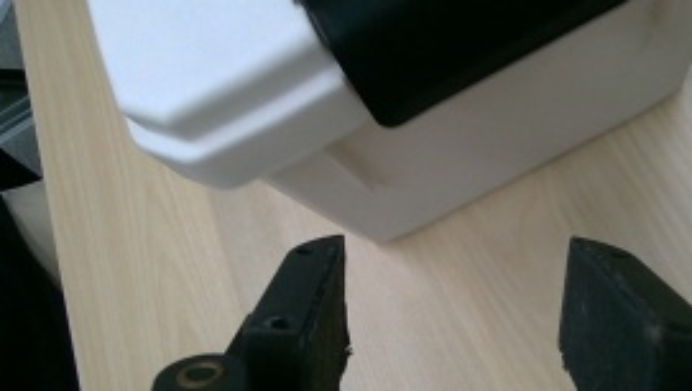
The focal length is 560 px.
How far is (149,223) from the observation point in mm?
318

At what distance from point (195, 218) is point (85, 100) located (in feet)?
0.42

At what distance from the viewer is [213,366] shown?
70mm

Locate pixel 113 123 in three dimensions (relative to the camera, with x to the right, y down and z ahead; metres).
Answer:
(-0.140, -0.043, 0.356)

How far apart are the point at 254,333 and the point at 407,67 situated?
71mm

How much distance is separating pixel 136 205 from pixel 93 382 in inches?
3.84

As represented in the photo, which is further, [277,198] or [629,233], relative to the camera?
[277,198]

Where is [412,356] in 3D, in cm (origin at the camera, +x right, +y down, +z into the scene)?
(2.9, 7.0, 23.4)

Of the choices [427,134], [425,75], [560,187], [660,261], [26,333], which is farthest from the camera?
[26,333]

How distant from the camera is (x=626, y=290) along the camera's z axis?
76 mm

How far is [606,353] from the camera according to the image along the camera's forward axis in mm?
80

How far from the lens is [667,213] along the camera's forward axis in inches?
8.31

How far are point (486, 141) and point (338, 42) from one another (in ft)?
0.30

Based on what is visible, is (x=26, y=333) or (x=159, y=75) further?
(x=26, y=333)

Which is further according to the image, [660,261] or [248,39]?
[660,261]

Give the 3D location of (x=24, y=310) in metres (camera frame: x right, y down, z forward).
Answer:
(-0.224, 0.081, 0.405)

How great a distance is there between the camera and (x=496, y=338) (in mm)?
222

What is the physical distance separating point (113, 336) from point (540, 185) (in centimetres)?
23.2

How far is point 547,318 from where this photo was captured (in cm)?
21.7

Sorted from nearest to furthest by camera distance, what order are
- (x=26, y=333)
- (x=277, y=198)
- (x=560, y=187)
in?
(x=560, y=187) → (x=277, y=198) → (x=26, y=333)

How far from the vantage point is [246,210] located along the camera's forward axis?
0.29m

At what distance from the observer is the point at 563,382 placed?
20.7 cm

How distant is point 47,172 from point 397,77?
1.022ft
